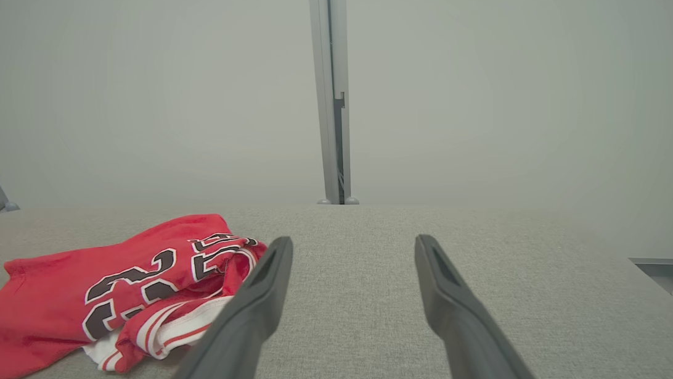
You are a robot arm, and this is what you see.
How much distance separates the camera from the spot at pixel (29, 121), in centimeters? ~80.5 cm
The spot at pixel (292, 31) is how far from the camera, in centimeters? ~66.3 cm
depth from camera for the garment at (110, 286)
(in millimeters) ~256 mm
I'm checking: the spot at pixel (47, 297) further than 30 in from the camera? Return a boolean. false
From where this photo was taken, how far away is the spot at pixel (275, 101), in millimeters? ~723 mm
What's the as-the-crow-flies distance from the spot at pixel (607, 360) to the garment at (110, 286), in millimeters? ~412 mm
